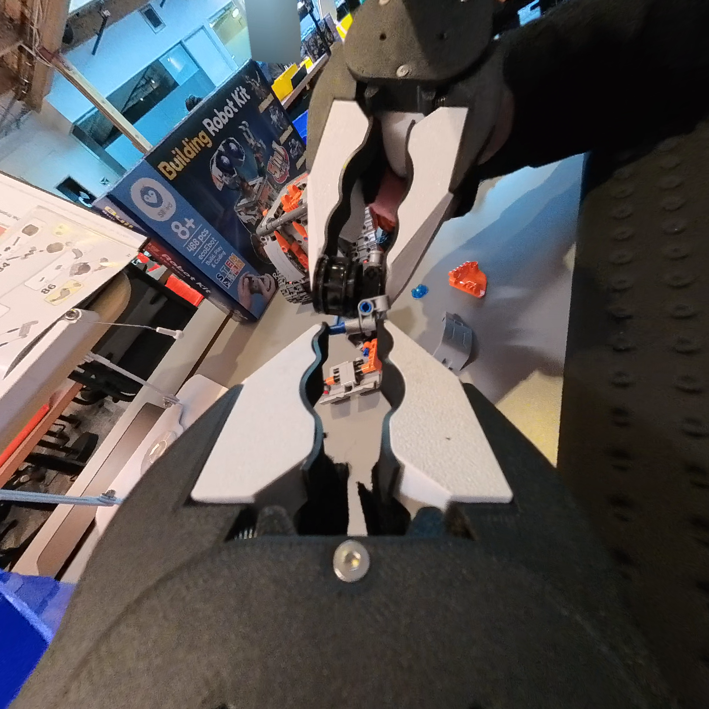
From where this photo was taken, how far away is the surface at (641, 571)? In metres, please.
0.119 metres.
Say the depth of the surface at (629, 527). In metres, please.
0.127 metres.
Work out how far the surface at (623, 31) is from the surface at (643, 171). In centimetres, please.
8.8 centimetres.
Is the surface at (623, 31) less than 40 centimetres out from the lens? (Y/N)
Y.
